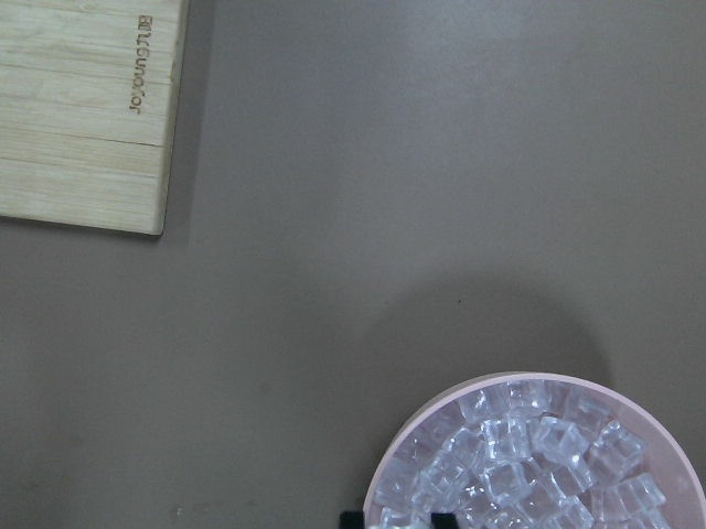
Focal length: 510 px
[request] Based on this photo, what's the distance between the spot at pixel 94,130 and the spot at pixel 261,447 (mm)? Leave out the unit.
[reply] 266
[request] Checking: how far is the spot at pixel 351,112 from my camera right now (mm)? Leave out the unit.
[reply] 380
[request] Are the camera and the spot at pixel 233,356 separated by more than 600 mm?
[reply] No.
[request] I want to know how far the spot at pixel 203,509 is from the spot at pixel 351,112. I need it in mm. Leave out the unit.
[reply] 323
